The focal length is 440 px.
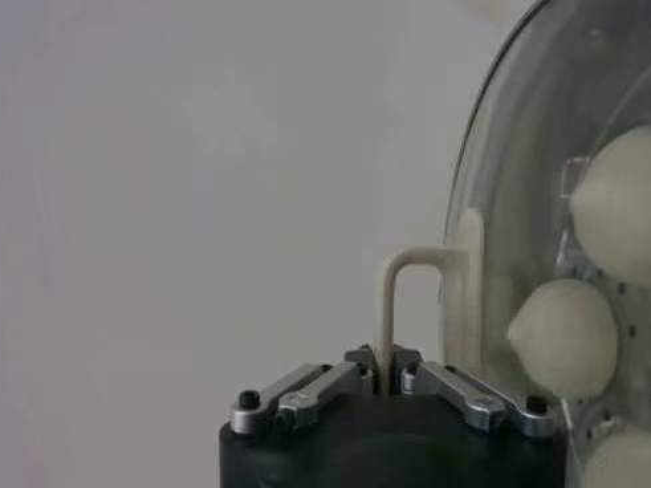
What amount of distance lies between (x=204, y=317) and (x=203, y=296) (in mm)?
24

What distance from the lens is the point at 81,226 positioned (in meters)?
0.518

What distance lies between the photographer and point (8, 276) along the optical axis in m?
0.516

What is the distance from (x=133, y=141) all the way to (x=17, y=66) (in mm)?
160

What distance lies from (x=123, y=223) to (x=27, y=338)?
0.164 m

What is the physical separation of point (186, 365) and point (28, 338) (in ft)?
0.580

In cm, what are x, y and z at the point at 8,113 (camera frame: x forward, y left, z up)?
(53.4, 36.2, 15.0)

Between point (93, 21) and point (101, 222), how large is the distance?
0.239 m

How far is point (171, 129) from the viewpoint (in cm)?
52.7

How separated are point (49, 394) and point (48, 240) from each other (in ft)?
0.558

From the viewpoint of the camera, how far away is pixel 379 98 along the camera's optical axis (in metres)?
0.513

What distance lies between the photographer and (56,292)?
0.512m

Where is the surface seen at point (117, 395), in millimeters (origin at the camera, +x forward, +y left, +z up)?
(498, 228, -168)

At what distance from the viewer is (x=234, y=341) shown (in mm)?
496

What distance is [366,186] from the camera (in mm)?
503

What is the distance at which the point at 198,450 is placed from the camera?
486 millimetres

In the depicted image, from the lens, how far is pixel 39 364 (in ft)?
1.657

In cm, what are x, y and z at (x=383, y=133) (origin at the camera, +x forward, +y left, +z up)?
(50.9, -6.9, 12.9)
